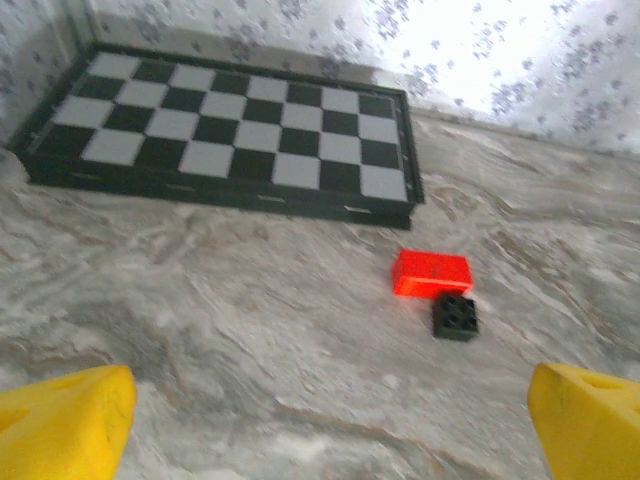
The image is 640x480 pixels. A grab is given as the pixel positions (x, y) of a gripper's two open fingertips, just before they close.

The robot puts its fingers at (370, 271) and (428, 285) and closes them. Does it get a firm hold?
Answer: No

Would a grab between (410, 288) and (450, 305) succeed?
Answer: No

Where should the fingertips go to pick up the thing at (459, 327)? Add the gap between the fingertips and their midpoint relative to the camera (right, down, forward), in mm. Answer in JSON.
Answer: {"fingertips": [[380, 279], [480, 315]], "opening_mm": 89, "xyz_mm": [90, 48, 334]}

